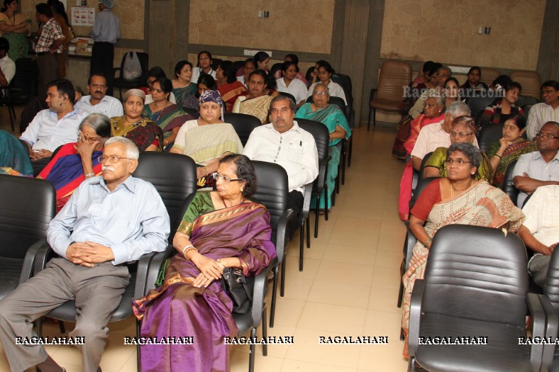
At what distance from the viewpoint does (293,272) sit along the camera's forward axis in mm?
4531

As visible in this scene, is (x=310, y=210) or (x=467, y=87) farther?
(x=467, y=87)

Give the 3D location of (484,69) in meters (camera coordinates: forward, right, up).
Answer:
(9.48, 2.95, 1.67)

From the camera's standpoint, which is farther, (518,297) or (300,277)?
(300,277)

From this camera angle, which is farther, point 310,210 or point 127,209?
point 310,210

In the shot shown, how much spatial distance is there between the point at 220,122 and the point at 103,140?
1091mm

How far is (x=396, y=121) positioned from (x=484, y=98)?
2.24 m

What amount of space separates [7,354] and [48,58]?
631 centimetres

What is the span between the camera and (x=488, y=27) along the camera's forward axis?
376 inches

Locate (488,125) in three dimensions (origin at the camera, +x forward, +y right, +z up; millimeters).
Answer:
(5624, 1778, 514)

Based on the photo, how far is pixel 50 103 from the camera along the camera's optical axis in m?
4.83

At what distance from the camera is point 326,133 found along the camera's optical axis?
5.32 meters

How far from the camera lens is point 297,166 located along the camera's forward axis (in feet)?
15.2

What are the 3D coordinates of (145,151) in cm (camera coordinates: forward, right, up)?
(426, -88, 23)

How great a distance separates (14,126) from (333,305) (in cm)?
588

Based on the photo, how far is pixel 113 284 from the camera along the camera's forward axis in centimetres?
308

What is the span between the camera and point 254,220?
3.26 metres

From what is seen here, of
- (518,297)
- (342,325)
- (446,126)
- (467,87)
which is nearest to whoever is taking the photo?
(518,297)

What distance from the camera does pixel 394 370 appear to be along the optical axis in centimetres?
341

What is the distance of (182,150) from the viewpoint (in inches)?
187

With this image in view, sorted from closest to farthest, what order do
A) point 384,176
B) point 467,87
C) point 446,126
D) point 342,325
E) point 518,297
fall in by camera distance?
point 518,297
point 342,325
point 446,126
point 384,176
point 467,87

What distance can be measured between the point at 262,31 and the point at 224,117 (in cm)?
479

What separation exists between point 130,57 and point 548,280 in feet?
23.4
